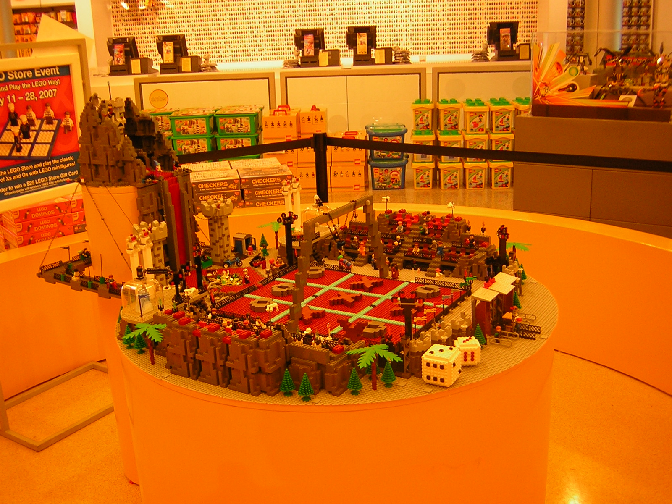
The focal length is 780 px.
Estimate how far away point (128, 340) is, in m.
1.97
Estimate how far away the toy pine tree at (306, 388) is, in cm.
166.1
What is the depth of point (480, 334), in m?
1.88
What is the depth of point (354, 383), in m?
1.64
